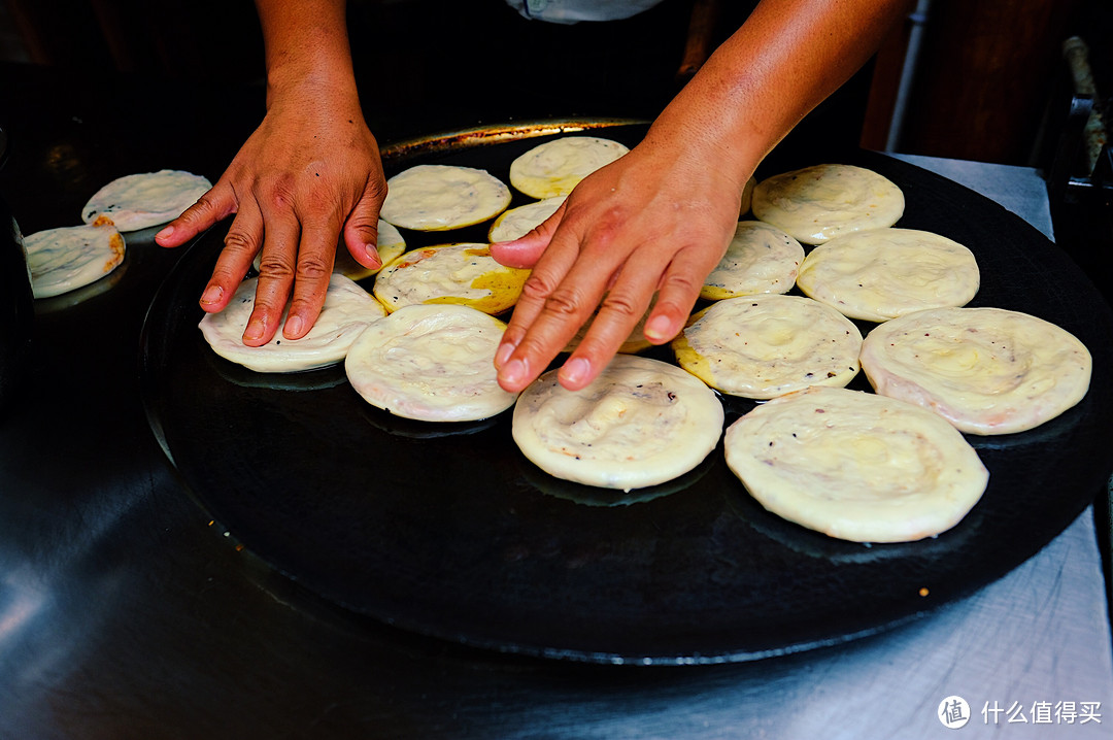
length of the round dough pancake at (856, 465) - 12.5 centimetres
